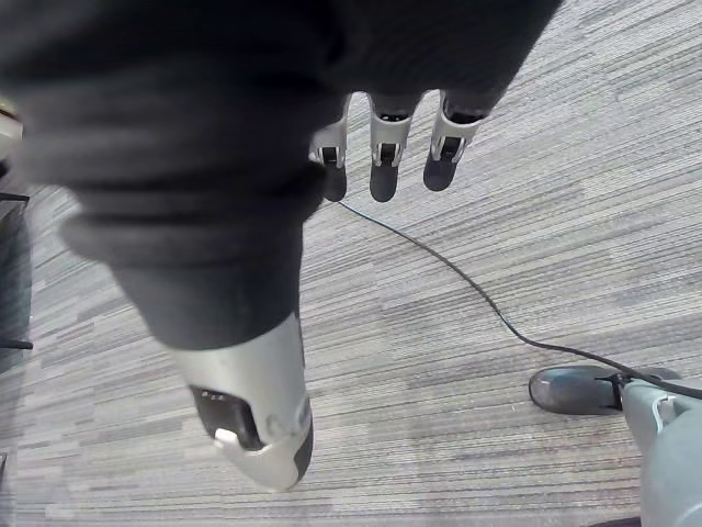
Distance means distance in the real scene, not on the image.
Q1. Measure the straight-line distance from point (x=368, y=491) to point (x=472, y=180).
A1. Around 60.2 centimetres.

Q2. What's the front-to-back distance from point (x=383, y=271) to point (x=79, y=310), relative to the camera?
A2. Around 43.3 centimetres.

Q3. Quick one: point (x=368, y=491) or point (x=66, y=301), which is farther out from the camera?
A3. Point (x=66, y=301).

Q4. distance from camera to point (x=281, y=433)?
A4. Around 7.1 centimetres.

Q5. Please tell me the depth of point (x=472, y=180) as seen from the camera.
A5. Around 62.8 centimetres.

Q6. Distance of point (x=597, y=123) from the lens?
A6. Around 55.9 centimetres.

